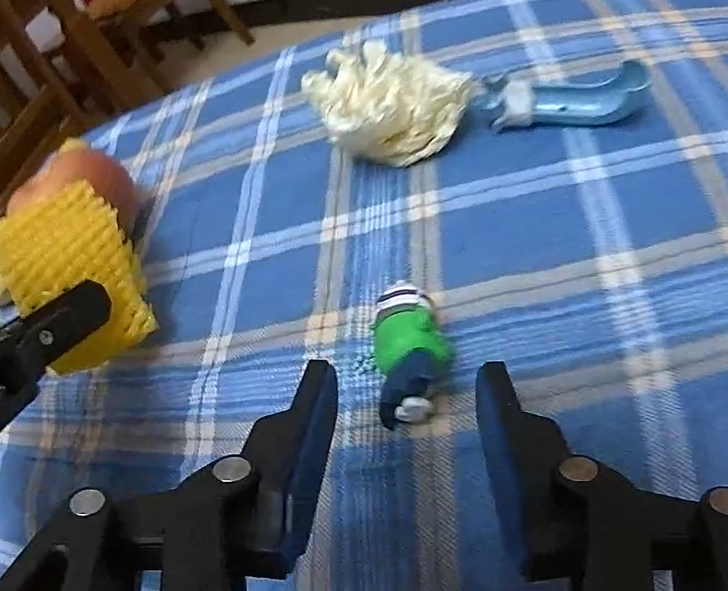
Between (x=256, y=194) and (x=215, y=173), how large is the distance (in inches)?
1.59

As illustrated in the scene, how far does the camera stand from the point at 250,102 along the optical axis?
28.2 cm

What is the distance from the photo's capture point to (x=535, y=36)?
22.6 centimetres

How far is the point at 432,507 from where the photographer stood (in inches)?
5.15

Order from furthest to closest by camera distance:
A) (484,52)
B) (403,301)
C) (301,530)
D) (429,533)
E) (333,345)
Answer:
(484,52), (333,345), (403,301), (429,533), (301,530)

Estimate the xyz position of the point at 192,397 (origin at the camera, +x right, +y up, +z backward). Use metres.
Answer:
(-0.066, -0.040, -0.180)

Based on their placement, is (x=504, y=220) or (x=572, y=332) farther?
(x=504, y=220)

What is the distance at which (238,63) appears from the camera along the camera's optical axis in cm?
159.0

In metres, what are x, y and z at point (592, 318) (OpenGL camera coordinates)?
(0.070, -0.008, -0.142)

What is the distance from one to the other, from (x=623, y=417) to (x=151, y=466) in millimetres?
162

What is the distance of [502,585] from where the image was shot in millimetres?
112

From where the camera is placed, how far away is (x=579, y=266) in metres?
0.152

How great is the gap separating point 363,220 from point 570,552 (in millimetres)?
153

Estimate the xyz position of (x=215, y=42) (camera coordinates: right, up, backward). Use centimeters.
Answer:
(-62.8, 100.8, -177.8)

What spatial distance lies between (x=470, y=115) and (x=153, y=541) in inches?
7.96

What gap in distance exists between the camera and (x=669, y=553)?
0.204 ft

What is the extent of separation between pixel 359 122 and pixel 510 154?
6.2 cm

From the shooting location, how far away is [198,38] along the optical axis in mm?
1779

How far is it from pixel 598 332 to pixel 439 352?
49mm

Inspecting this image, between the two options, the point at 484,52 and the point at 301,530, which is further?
the point at 484,52

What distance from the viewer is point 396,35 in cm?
26.8

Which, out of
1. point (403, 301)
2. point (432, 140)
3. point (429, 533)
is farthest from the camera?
point (432, 140)
